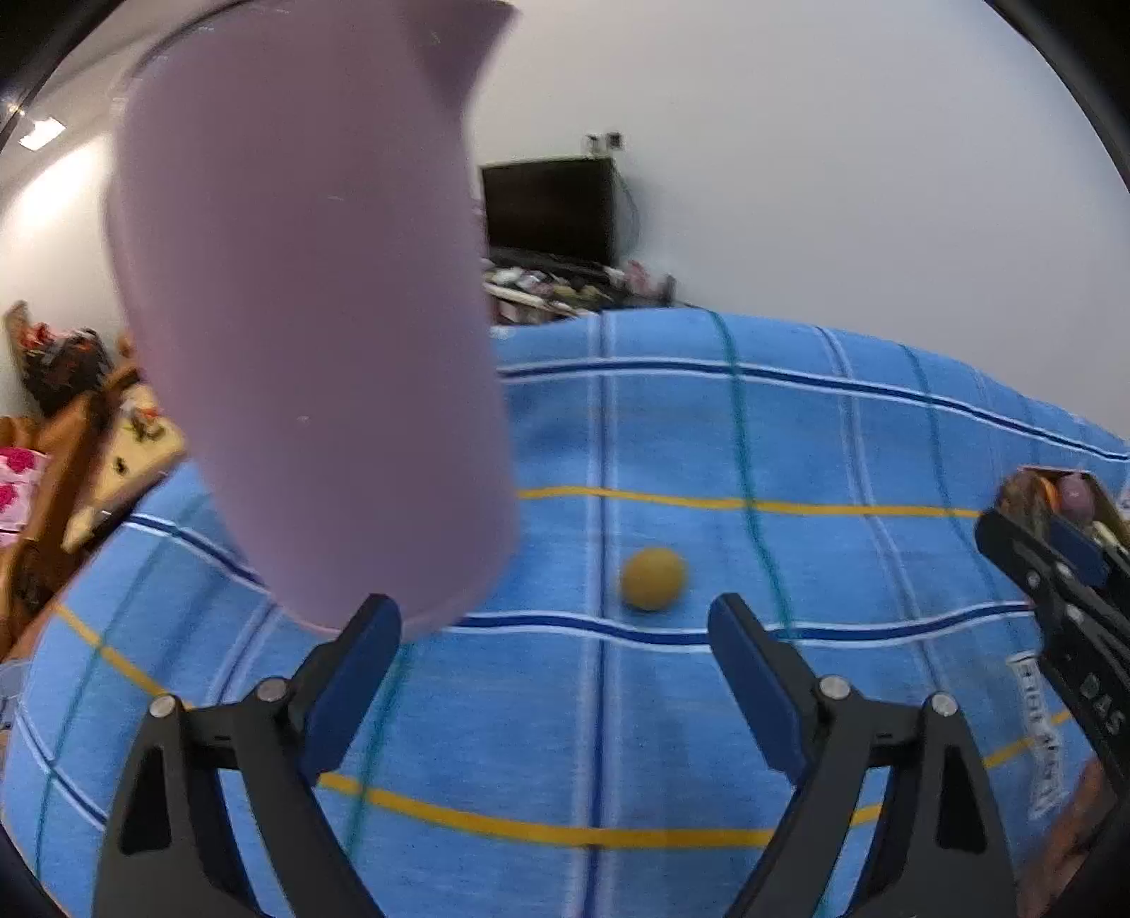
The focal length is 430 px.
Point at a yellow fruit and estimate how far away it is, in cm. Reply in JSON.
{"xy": [653, 578], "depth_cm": 15.9}
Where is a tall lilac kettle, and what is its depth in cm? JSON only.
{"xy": [292, 221], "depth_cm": 7.0}
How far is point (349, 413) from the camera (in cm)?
10.5
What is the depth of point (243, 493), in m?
0.11
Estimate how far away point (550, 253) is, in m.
1.63
